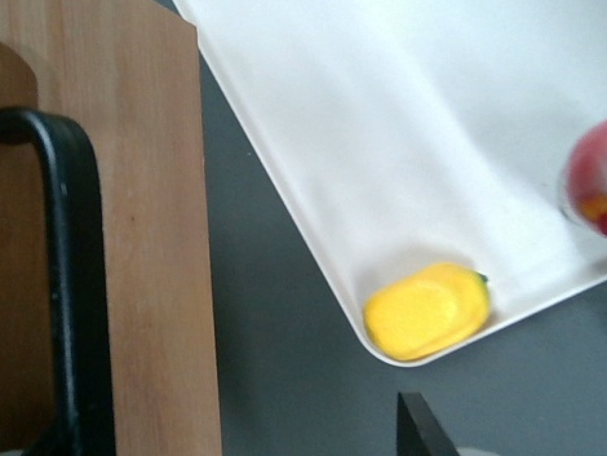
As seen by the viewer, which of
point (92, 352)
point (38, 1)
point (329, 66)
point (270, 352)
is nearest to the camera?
point (92, 352)

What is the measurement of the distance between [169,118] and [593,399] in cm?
29.4

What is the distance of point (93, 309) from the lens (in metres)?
0.120

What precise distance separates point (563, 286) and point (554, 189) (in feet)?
0.196

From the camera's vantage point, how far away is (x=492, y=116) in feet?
1.069

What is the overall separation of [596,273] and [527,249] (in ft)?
0.129

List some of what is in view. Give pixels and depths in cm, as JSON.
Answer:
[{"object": "black handle", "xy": [71, 295], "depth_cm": 11.6}]

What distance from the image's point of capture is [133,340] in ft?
0.555

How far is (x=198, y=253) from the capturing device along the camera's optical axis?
0.674 ft

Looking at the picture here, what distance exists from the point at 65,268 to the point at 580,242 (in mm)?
295

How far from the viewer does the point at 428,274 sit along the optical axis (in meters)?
0.316

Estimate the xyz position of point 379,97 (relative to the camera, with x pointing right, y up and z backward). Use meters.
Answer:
(0.053, 0.092, -0.354)

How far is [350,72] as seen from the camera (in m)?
0.362

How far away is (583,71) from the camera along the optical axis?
0.306 metres

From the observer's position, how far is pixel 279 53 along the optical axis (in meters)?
0.384

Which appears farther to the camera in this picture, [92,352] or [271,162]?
[271,162]

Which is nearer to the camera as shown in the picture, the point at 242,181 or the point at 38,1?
the point at 38,1

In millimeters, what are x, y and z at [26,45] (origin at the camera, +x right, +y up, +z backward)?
(-86, 57, -149)
